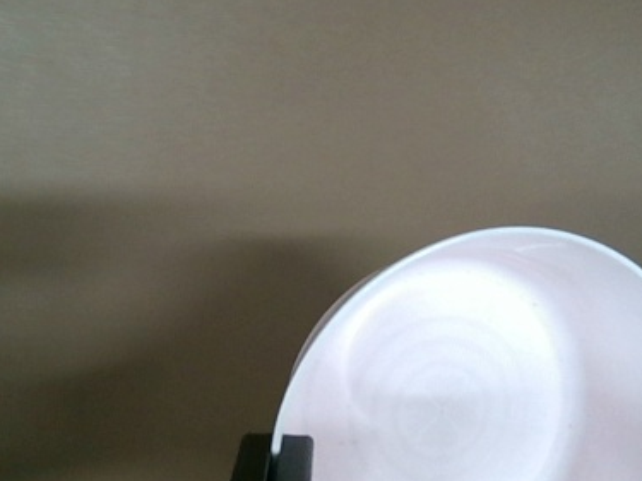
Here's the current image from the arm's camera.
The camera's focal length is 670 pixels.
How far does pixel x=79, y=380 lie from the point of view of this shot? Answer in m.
Close to 0.264 m.
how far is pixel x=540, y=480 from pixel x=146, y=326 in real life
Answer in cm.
About 15.9 cm apart.
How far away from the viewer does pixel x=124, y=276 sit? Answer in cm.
26.4 cm from the camera.
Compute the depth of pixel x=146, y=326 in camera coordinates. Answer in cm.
It's roughly 27.1 cm from the lens.
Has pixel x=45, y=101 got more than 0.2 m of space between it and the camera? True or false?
true
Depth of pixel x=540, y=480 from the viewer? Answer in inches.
Roughly 7.8 in from the viewpoint.
